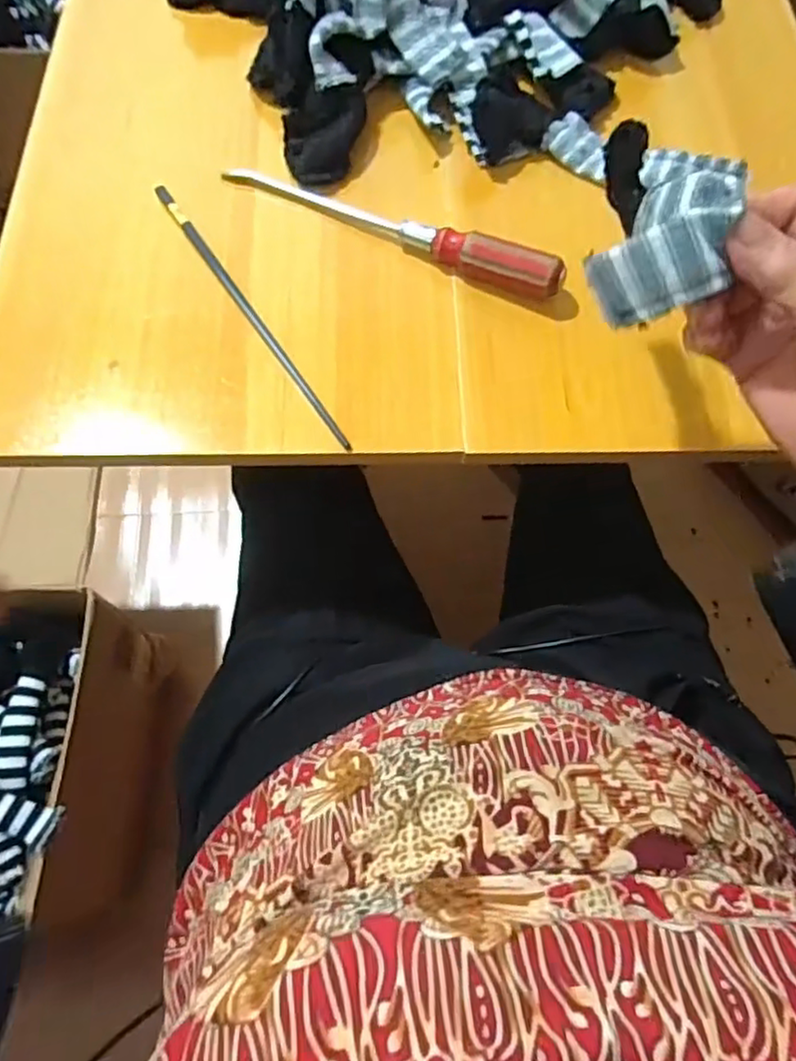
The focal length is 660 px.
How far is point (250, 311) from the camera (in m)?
0.411
